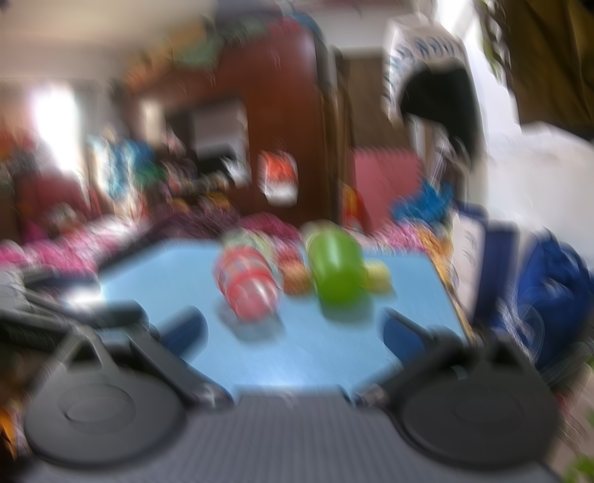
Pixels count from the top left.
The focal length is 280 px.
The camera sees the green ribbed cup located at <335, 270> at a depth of 0.3 m.
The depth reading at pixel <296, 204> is 2.7 m.
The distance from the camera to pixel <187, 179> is 3.3 m.
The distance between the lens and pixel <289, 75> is 2.3 m.
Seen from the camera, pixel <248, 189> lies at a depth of 2.8 m.
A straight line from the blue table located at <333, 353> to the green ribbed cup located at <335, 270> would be 0.1 m long.
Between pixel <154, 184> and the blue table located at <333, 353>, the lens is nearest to the blue table located at <333, 353>.
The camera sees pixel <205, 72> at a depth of 2.6 m.
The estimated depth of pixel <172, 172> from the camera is 3.2 m.
